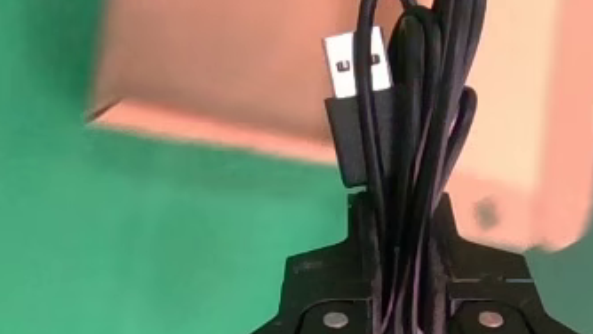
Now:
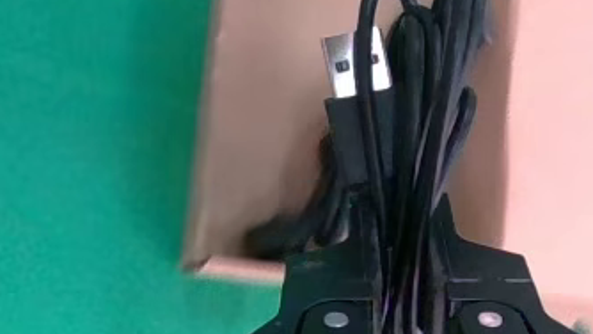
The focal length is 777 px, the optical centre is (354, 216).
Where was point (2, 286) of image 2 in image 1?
out of view
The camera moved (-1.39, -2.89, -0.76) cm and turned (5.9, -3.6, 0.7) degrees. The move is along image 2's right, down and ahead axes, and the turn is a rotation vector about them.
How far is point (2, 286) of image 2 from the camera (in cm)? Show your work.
In image 1: out of view, so can't triangulate
Depth by eye: about 37.9 cm
